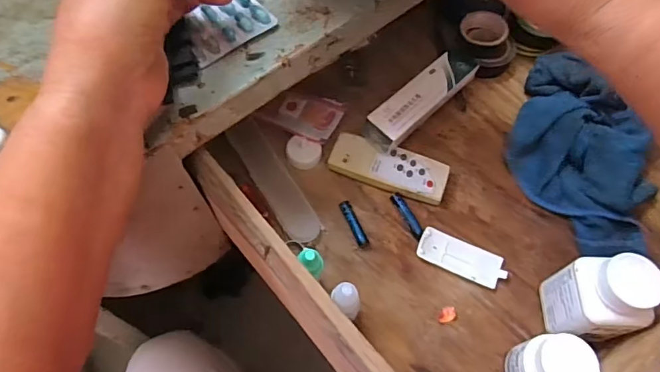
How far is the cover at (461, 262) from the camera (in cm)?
39.2
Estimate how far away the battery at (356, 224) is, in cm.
40.0
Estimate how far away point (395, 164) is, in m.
0.411
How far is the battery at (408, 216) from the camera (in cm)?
40.4
